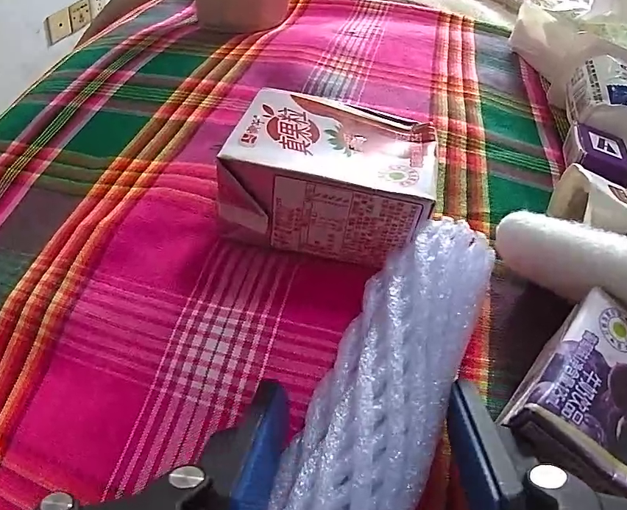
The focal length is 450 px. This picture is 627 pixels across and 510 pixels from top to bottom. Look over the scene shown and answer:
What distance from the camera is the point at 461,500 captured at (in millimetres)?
106

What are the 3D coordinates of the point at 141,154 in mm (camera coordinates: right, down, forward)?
(-81, -47, 197)

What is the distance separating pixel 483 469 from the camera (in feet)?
0.253

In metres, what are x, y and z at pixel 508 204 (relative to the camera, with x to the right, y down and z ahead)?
(0.086, -0.023, 0.187)

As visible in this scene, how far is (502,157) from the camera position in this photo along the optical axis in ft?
0.690

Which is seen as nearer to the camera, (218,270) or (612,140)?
(218,270)

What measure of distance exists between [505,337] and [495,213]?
0.062m

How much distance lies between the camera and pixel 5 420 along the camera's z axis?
0.113 meters

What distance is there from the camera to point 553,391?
0.297 feet

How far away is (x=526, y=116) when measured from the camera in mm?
245

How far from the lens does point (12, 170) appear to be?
0.190 m

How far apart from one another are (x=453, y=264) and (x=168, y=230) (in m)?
0.104

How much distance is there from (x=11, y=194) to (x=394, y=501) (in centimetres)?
20.3

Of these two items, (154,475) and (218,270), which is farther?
(218,270)

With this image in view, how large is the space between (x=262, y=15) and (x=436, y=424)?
0.301 meters

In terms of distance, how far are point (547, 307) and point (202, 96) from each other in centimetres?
19.8

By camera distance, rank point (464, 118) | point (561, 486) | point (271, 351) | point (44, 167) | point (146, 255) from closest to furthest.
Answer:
point (561, 486), point (271, 351), point (146, 255), point (44, 167), point (464, 118)

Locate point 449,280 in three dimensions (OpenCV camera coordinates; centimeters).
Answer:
(3.7, 0.7, 12.0)

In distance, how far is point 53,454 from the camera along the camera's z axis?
0.108 meters

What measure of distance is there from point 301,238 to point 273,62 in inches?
6.20

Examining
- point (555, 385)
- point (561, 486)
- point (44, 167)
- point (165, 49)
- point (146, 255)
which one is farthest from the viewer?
point (165, 49)

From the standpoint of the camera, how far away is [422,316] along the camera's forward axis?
11.4cm

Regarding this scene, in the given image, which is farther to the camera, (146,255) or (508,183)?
(508,183)
